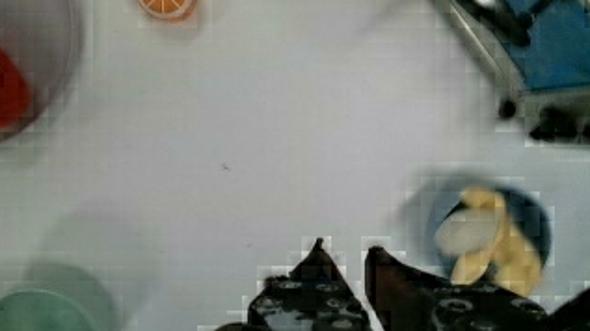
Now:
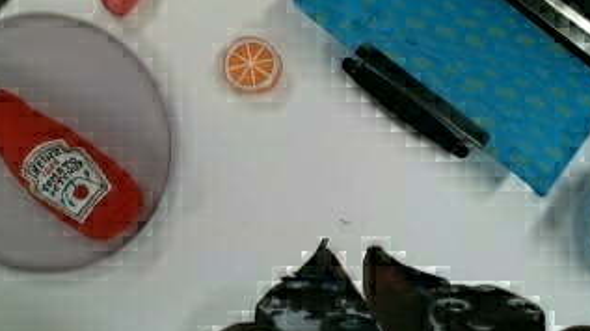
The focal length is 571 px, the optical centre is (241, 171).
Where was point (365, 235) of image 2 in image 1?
hidden
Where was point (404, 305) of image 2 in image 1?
on the gripper
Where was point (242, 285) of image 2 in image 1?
out of view
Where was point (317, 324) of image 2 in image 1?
on the gripper
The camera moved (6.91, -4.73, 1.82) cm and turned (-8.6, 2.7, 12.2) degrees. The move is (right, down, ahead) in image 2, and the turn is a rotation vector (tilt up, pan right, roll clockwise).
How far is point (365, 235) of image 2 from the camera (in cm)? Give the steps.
In image 1: hidden, so can't triangulate
Estimated depth ~ 54.7 cm
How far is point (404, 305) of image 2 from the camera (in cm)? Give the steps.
In image 1: it moves with the camera, so can't triangulate
Estimated depth ~ 13.8 cm
